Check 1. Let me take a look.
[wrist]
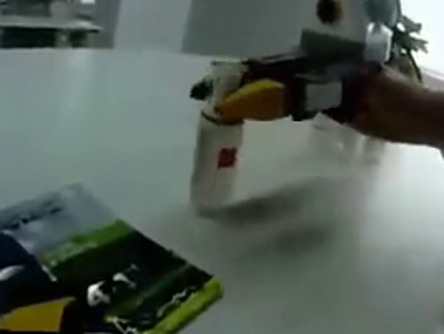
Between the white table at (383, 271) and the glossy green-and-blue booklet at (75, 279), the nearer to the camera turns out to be the glossy green-and-blue booklet.
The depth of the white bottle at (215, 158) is 10.8 in.
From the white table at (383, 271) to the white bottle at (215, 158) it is 6.3 in.
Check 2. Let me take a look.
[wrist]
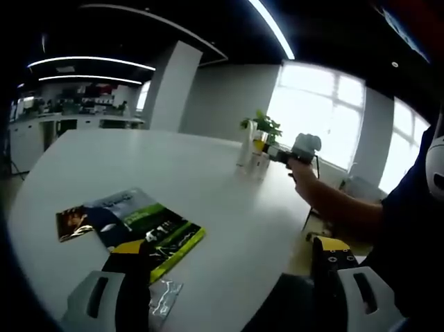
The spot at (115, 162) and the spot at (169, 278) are 13.1 in apart.
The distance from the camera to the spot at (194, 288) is 4.1 in.
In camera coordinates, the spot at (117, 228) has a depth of 5.3 in.
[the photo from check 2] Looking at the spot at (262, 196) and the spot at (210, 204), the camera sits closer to the spot at (210, 204).
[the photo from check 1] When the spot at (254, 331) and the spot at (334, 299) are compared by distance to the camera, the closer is the spot at (254, 331).
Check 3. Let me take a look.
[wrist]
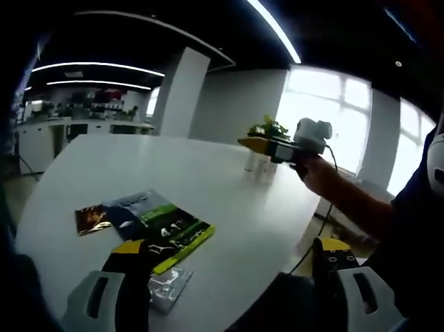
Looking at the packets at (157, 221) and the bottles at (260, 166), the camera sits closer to the packets.
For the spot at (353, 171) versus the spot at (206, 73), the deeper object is the spot at (206, 73).
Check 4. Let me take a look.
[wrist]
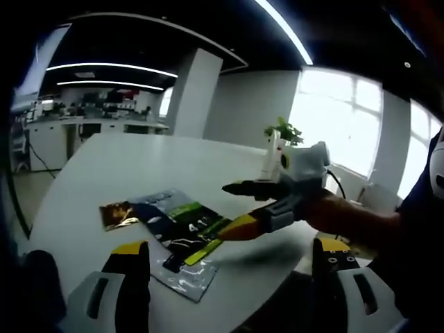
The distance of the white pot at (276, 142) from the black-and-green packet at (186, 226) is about 16.7 in.
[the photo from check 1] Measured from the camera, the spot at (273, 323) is 7.6 in away.
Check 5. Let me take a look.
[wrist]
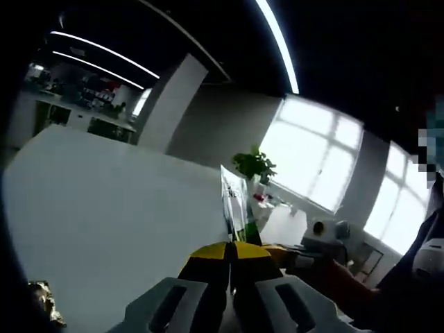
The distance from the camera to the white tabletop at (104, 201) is 9.2 in.
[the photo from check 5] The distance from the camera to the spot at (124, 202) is 11.1 in.
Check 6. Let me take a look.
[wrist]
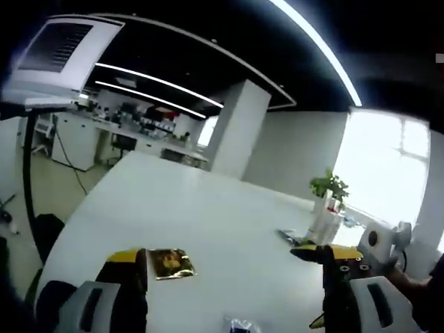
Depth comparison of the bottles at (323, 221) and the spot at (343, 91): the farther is the spot at (343, 91).
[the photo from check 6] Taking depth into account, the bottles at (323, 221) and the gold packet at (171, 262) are 18.8 in apart.
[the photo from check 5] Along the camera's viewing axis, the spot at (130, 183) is 14.9 in out.
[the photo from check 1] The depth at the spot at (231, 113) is 9.7 in.
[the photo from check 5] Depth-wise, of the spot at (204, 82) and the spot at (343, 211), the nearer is the spot at (343, 211).
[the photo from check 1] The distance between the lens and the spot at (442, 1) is 76.9 in.
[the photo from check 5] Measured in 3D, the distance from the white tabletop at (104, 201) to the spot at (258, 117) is 113.9 in.
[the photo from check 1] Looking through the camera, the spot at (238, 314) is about 7.7 in away.
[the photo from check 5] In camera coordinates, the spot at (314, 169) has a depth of 85.3 in.
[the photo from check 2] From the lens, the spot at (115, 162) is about 11.8 in away.
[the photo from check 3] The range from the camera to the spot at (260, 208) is 12.8 in.
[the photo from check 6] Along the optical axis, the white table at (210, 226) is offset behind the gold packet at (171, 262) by 6.3 in.
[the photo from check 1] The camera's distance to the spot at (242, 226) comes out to 11.3 in.
